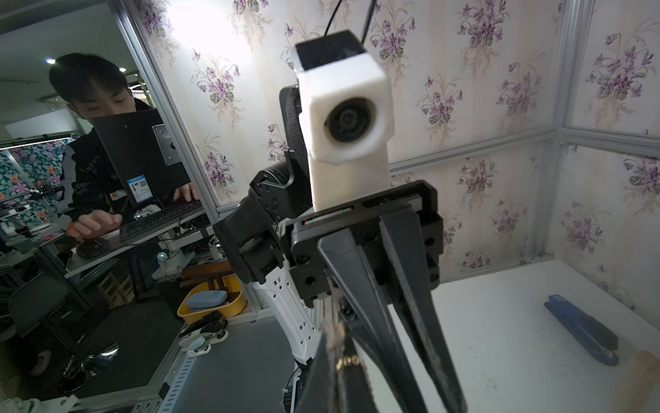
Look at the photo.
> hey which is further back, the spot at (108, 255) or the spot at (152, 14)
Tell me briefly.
I think the spot at (108, 255).
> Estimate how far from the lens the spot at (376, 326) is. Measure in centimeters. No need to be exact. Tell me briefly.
Roughly 10cm.
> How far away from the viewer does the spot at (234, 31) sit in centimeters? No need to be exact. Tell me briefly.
Looks like 55cm.
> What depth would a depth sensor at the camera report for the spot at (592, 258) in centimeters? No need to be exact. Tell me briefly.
The depth is 65cm.
